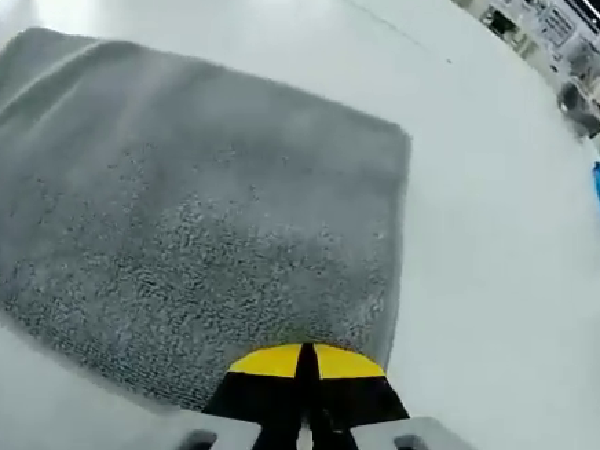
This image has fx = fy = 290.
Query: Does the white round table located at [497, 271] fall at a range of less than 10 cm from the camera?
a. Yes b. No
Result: b. No
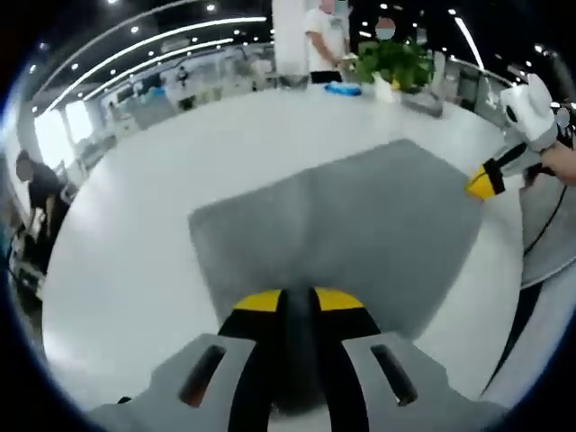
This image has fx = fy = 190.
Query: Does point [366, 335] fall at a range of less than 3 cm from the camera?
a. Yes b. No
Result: b. No
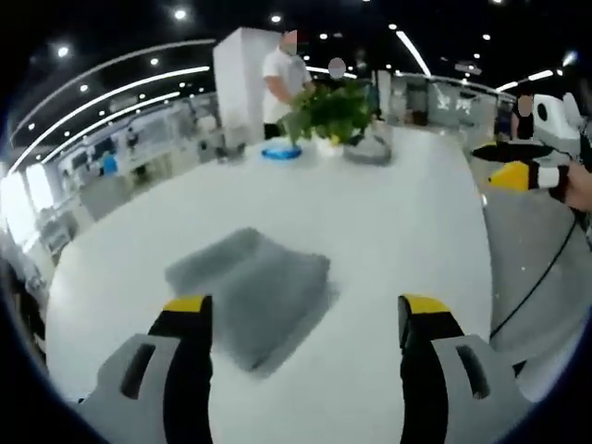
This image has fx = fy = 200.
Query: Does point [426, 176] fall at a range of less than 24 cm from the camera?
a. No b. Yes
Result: a. No
